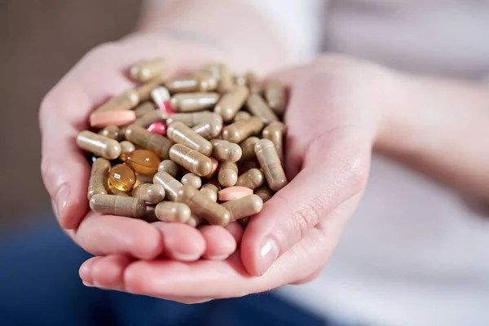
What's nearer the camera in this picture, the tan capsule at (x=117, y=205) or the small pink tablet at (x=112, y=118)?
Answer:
The tan capsule
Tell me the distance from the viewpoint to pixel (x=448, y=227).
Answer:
41.5 centimeters
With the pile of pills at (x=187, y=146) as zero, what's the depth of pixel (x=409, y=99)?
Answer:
5.0 centimeters
